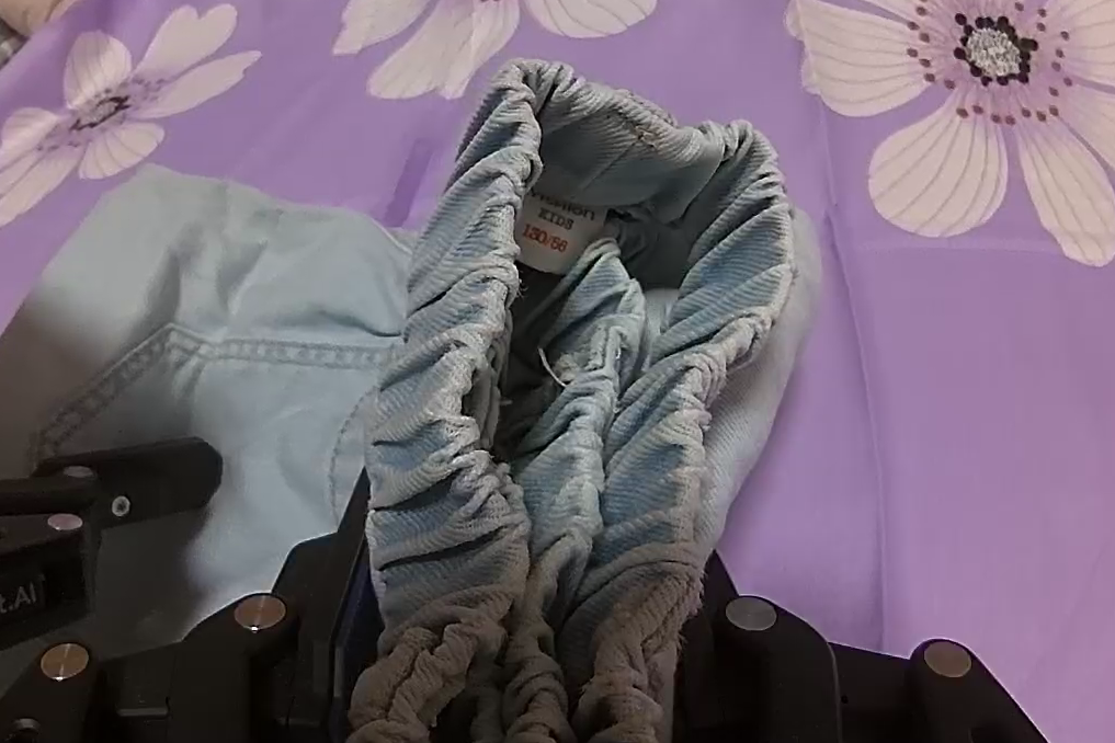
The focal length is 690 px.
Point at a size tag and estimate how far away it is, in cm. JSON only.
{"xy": [558, 229], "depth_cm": 11.7}
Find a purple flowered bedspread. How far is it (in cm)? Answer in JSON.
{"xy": [1076, 432], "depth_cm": 13.5}
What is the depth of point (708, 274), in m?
0.12
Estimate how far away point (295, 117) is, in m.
0.32
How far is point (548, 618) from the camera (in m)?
0.09
